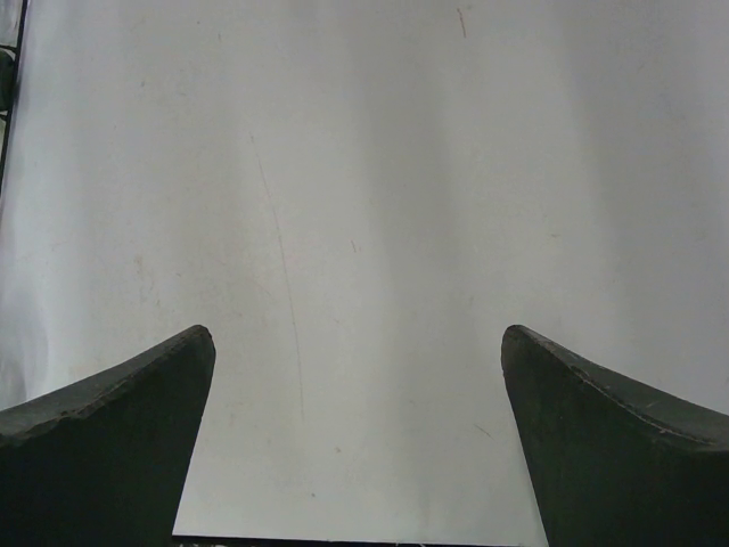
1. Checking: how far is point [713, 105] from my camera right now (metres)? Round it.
0.31 metres.
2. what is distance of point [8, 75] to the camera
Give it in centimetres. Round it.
57 centimetres.
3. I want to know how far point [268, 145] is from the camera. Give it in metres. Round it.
0.44 metres.
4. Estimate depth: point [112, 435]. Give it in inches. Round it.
4 inches.
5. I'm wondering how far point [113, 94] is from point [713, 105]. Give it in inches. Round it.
22 inches.
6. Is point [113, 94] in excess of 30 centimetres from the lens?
Yes.
